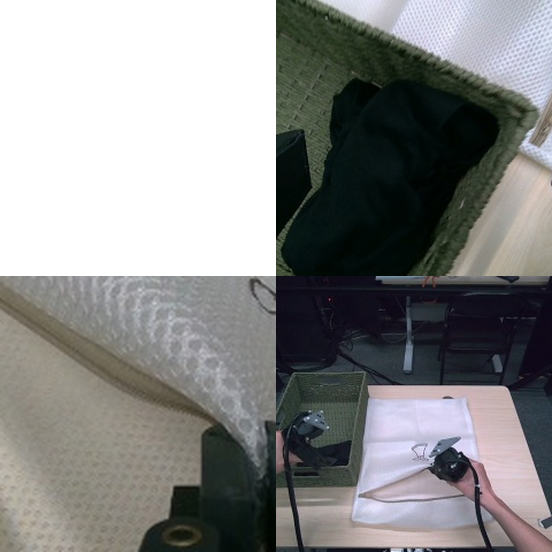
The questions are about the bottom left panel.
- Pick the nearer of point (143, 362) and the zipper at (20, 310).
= point (143, 362)
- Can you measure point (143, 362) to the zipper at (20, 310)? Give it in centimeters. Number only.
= 7.6
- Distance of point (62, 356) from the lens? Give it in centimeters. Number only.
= 19.6
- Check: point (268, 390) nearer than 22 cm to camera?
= yes
